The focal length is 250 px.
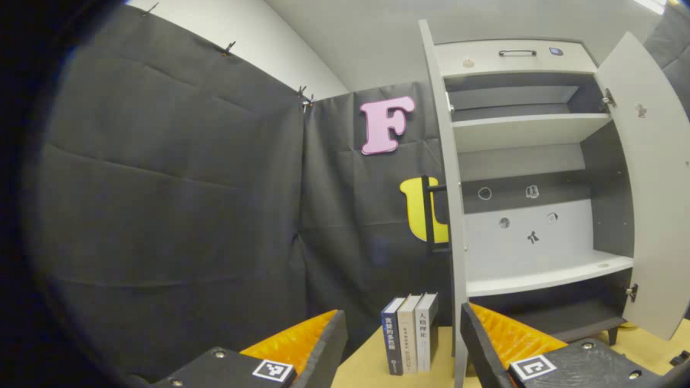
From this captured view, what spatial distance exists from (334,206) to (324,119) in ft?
1.144

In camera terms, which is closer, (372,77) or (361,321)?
(361,321)

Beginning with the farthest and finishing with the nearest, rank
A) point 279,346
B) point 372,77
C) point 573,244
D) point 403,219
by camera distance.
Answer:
point 372,77 > point 403,219 > point 573,244 > point 279,346

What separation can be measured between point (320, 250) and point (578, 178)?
2.496 feet

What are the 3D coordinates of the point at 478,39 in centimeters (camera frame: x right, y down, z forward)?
(25.9, -38.1, 36.5)

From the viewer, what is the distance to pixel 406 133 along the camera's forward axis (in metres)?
0.690

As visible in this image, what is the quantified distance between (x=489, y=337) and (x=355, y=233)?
2.120 ft

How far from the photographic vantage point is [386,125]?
28.25 inches

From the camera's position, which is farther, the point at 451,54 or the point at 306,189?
the point at 306,189

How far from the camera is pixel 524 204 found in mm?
417

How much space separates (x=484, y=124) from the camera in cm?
34.4

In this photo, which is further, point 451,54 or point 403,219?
point 403,219

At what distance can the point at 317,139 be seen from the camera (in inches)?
32.37

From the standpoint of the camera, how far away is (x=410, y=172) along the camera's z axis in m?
0.673

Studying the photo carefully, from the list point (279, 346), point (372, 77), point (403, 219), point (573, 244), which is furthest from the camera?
point (372, 77)

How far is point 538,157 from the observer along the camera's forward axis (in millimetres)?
411

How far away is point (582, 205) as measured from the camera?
0.348 meters

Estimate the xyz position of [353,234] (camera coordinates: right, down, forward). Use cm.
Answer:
(2.2, 13.7, 72.6)

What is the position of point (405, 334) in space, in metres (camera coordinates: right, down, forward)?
(0.096, 0.295, 0.372)

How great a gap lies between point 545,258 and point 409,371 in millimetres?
404

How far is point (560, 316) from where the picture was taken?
0.282 metres

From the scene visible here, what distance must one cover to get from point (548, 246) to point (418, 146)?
0.467m

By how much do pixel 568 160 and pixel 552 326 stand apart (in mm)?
416
